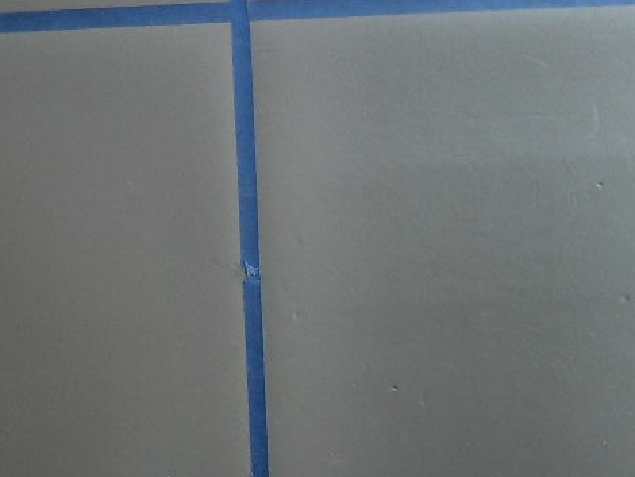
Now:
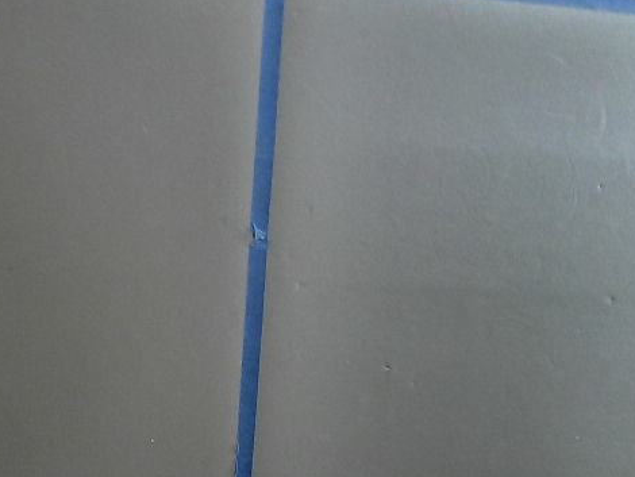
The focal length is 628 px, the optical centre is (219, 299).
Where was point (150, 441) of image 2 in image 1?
out of view
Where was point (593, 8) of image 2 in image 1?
[571, 5]
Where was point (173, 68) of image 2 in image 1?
[151, 121]
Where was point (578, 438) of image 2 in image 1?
[606, 443]
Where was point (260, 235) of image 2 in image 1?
[252, 271]
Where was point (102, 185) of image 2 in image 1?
[95, 240]
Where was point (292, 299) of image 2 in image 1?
[291, 330]
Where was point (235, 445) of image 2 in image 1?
[250, 476]
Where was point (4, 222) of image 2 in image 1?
[9, 284]
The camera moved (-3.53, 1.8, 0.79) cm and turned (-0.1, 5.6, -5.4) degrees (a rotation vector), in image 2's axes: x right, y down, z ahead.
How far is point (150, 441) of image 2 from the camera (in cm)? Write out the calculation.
Same point in image 1: out of view, so can't triangulate
Estimated depth ≈ 34.3 cm
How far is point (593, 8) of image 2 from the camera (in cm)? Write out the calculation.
Same point in image 1: (571, 5)
Lens distortion: small
With the camera's turn undone = (571, 5) rotated by (0.1, -5.6, 5.4) degrees = (519, 48)
Parallax in x = 519 - 593 = -74 px
Pixels from centre = 519 - 219 = 300 px
Depth = (focal length * move right - pixels from centre * move ahead) / parallax = (628 * (-3.53) - 300 * 0.79) / (-74) = (-2216.84 - 237) / (-74) = -2453.84 / (-74) = 33.2 cm
